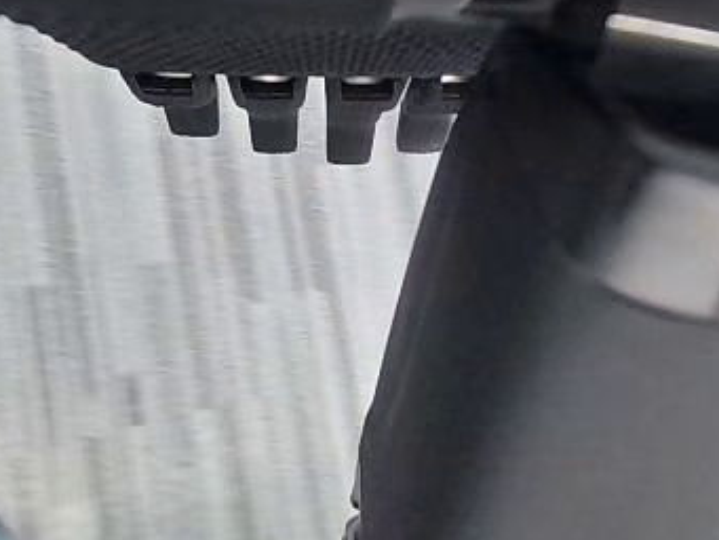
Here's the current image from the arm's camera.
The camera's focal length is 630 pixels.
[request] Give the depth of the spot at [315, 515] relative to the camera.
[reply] 66.3 cm.
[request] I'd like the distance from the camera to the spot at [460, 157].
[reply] 6.2 cm.
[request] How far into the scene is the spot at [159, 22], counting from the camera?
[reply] 6.2 cm.
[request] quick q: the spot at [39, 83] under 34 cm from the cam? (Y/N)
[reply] N.
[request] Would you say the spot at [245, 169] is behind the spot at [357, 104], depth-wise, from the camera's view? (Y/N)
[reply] Y.
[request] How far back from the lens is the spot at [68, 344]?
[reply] 56.9 cm.
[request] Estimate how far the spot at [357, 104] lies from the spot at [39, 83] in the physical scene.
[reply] 56.9 cm.
